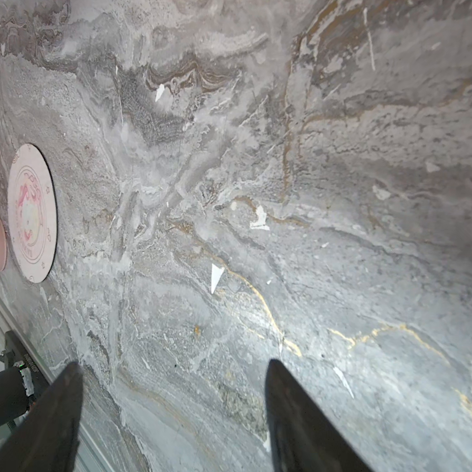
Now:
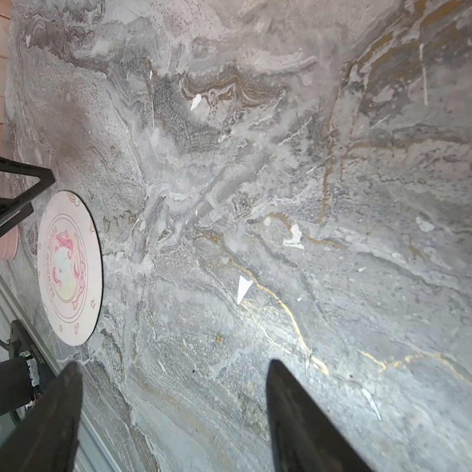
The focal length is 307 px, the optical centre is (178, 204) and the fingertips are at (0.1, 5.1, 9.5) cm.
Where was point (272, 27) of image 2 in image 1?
[225, 8]
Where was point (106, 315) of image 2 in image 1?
[91, 317]
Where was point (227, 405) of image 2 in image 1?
[209, 397]
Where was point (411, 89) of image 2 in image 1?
[359, 55]
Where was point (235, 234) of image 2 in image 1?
[204, 222]
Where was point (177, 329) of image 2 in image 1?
[157, 324]
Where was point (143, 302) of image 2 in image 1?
[125, 300]
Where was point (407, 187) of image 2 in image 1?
[362, 156]
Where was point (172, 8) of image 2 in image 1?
[131, 1]
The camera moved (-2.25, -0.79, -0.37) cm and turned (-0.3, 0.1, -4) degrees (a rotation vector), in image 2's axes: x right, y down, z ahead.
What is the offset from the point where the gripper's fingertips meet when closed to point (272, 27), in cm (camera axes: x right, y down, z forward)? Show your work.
Match in image 1: (225, 8)
Lens distortion: small
Without the rotation = (225, 8) rotated by (0.3, -0.1, 4) degrees = (238, 10)
Parallax in x = 238 - 272 = -34 px
Pixels from centre = 238 - 178 = 60 px
Depth = (focal length * move right - pixels from centre * move ahead) / parallax = (307 * (-2.25) - 60 * (-0.37)) / (-34) = (-690.75 - (-22.2)) / (-34) = -668.55 / (-34) = 19.7 cm
Right of the camera ≈ 6.0 cm
Down from the camera ≈ -10.6 cm
From the fingertips = (right, down, depth) - fingertips = (6.0, -10.6, 19.7) - (0.1, 5.1, 9.5) = (5.9, -15.7, 10.2) cm
Between the fingers? no
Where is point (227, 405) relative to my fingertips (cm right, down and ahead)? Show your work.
Match in image 1: (209, 397)
Lens distortion: small
Without the rotation = (209, 397) rotated by (0.3, -0.1, 4) degrees = (195, 396)
Parallax in x = 195 - 227 = -32 px
Pixels from centre = 195 - 178 = 17 px
Depth = (focal length * move right - pixels from centre * move ahead) / parallax = (307 * (-2.25) - 17 * (-0.37)) / (-32) = (-690.75 - (-6.29)) / (-32) = -684.46 / (-32) = 21.4 cm
Right of the camera ≈ 3.4 cm
Down from the camera ≈ 13.1 cm
From the fingertips = (right, down, depth) - fingertips = (3.4, 13.1, 21.4) - (0.1, 5.1, 9.5) = (3.3, 8.0, 11.9) cm
Between the fingers? no
